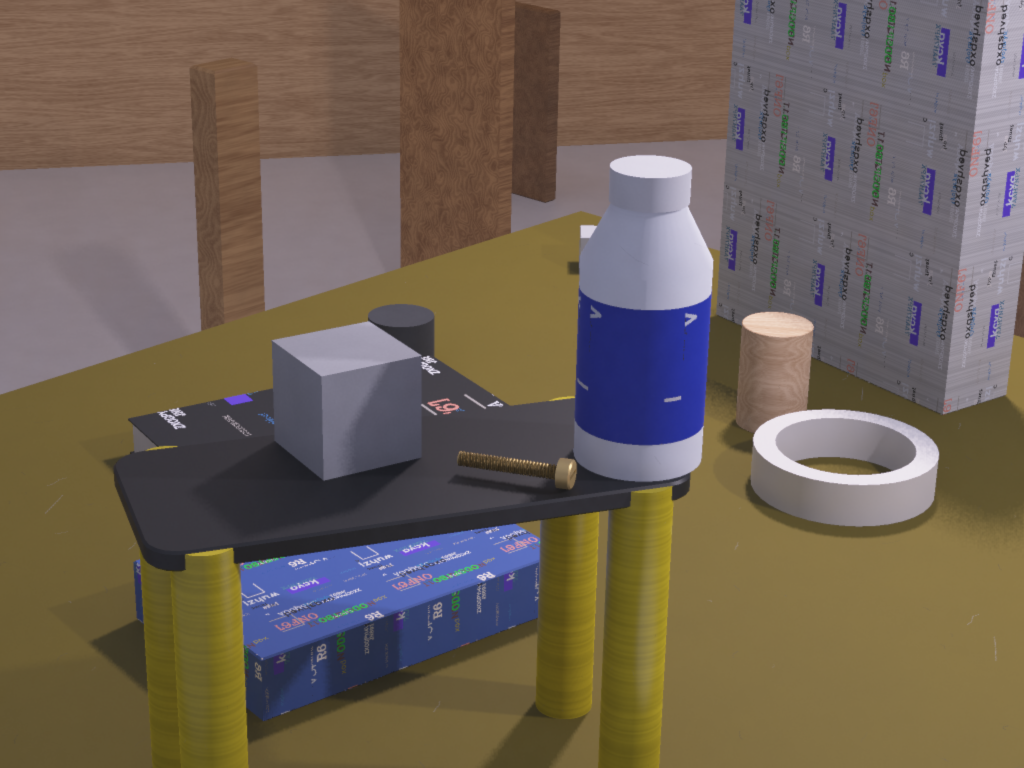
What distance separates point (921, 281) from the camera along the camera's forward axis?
1.161 metres

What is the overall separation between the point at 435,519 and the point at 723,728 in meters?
0.205

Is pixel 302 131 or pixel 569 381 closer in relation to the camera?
pixel 569 381

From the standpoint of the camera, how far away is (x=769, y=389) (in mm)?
1127

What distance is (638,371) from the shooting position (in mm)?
726

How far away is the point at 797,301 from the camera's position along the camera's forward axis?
125.3cm

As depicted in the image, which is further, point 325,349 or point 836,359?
point 836,359

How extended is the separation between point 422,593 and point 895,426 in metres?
0.333

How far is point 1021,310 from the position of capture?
233.1 centimetres

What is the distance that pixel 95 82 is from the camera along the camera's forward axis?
437.0 cm

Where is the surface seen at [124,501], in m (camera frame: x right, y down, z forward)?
(-0.143, 0.043, 0.726)

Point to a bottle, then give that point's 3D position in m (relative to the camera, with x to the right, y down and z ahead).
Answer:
[643,327], at (0.048, -0.021, 0.719)

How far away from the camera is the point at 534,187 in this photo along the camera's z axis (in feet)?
13.934

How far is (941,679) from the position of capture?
2.916 ft

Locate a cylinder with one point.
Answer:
[773, 367]

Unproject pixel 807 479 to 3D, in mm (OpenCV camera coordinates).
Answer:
(154, 50, 1029)

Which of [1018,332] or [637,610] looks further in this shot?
[1018,332]

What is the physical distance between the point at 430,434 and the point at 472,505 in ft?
0.217

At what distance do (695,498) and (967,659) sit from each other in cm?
20.0
